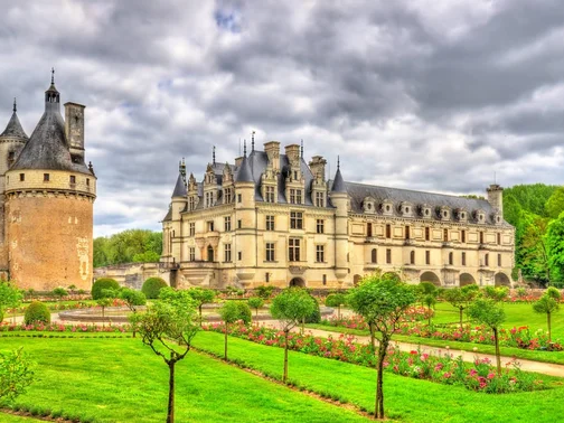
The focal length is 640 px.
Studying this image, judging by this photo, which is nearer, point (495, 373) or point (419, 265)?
point (495, 373)

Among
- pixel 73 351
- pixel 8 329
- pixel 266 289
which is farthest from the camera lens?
pixel 266 289

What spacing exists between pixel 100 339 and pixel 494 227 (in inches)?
2424

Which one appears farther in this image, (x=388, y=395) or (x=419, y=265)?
(x=419, y=265)

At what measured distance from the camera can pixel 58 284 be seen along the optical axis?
48.2 meters

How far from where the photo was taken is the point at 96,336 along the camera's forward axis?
24.0m

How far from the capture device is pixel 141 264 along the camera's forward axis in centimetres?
5626

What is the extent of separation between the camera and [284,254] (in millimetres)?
55438

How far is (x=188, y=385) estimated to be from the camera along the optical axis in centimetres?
1609

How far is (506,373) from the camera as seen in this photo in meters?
17.1

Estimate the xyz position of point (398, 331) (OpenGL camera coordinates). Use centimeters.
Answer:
(518, -532, -2818)

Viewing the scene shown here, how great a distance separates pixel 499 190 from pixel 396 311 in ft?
221

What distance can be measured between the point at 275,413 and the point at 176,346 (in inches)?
374

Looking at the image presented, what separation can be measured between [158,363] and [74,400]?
16.2 ft

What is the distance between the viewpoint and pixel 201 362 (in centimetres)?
1943

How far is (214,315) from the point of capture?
33.1 metres

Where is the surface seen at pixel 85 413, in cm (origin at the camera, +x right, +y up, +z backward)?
(-401, -412, -1299)

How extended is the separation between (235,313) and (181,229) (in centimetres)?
3888

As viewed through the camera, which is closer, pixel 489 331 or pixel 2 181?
pixel 489 331

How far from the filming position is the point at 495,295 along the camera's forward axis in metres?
37.5

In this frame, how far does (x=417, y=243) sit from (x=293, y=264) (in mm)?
18487

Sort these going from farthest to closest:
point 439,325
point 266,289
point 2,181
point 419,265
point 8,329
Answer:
1. point 419,265
2. point 2,181
3. point 266,289
4. point 439,325
5. point 8,329

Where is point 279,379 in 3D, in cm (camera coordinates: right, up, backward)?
(-8, -456, -1722)
